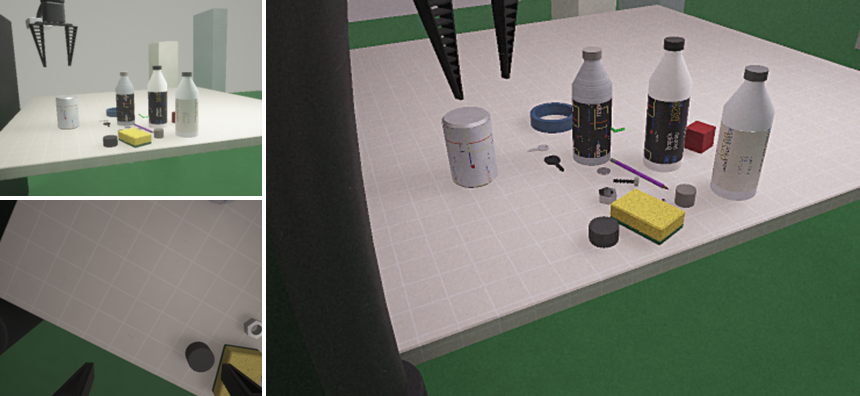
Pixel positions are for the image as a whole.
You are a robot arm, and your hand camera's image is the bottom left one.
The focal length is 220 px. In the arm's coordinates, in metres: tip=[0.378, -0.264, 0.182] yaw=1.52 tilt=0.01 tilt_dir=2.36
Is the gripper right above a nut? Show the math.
Nut: pixel (257, 331)
Going straight down, the gripper lands at: (145, 288)
Offset right in the image ≈ 0.174 m
Offset up in the image ≈ -0.065 m
Image right, in the arm's axes = (cos(yaw), sin(yaw)) = (cos(1.52), sin(1.52)) = (0.051, 0.999)
Image up, in the arm's axes = (-sin(yaw), cos(yaw)) = (-0.999, 0.051)
Move = offset right × image right + offset up × image up = 0.174 × (0.051, 0.999) + (-0.065) × (-0.999, 0.051) = (0.074, 0.171) m
New position = tip + move = (0.378, -0.264) + (0.074, 0.171) = (0.452, -0.093) m
Length of the move = √(0.074² + 0.171²) = 0.186 m
Lined up (within 0.02 m)? 0.186 ≥ 0.02, so no
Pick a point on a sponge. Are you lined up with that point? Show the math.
Sponge: pixel (243, 362)
Going straight down, the gripper lands at: (145, 288)
Offset right in the image ≈ 0.145 m
Offset up in the image ≈ -0.106 m
Image right, in the arm's axes = (cos(yaw), sin(yaw)) = (cos(1.52), sin(1.52)) = (0.051, 0.999)
Image up, in the arm's axes = (-sin(yaw), cos(yaw)) = (-0.999, 0.051)
Move = offset right × image right + offset up × image up = 0.145 × (0.051, 0.999) + (-0.106) × (-0.999, 0.051) = (0.113, 0.139) m
New position = tip + move = (0.378, -0.264) + (0.113, 0.139) = (0.491, -0.125) m
Length of the move = √(0.113² + 0.139²) = 0.179 m
Lined up (within 0.02 m)? 0.179 ≥ 0.02, so no
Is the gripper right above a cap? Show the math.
Cap: pixel (199, 356)
Going straight down, the gripper lands at: (145, 288)
Offset right in the image ≈ 0.082 m
Offset up in the image ≈ -0.100 m
Image right, in the arm's axes = (cos(yaw), sin(yaw)) = (cos(1.52), sin(1.52)) = (0.051, 0.999)
Image up, in the arm's axes = (-sin(yaw), cos(yaw)) = (-0.999, 0.051)
Move = offset right × image right + offset up × image up = 0.082 × (0.051, 0.999) + (-0.100) × (-0.999, 0.051) = (0.104, 0.077) m
New position = tip + move = (0.378, -0.264) + (0.104, 0.077) = (0.482, -0.187) m
Length of the move = √(0.104² + 0.077²) = 0.129 m
Lined up (within 0.02 m)? 0.129 ≥ 0.02, so no
